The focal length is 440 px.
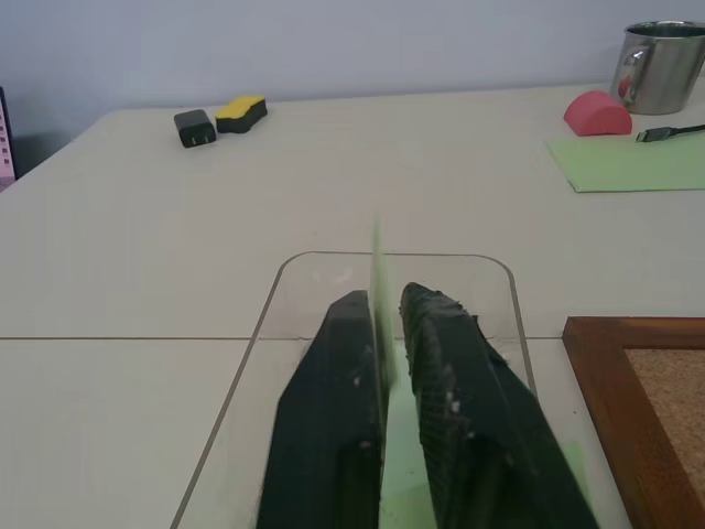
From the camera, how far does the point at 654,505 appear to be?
0.148 meters

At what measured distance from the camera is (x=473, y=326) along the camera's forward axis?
73 mm

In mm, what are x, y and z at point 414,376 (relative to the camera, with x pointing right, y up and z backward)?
(11, -18, -73)

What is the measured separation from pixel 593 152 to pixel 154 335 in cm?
40.1

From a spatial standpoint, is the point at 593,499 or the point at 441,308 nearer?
the point at 441,308

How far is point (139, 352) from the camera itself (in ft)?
0.795

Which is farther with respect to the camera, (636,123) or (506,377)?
(636,123)

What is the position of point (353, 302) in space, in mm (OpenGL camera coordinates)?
(0, -7, -91)

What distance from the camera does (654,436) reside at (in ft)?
0.548

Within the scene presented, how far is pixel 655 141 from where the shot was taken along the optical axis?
0.410m

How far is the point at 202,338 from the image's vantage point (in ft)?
0.809

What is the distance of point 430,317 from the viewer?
0.075 metres

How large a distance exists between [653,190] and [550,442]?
0.358m

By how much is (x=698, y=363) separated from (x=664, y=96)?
0.377m

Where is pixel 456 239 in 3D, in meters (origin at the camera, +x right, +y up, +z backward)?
(0.073, 0.020, -0.300)

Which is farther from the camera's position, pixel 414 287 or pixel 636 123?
pixel 636 123

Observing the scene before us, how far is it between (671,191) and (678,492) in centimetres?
26.6

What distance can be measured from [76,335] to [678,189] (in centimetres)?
44.1

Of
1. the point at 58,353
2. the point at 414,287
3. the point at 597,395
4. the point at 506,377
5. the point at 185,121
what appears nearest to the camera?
the point at 506,377

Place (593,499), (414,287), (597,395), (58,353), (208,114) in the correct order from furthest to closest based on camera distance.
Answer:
(208,114)
(58,353)
(597,395)
(593,499)
(414,287)

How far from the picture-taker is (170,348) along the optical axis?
242mm

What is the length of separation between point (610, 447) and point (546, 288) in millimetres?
103

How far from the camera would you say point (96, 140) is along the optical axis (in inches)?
20.94
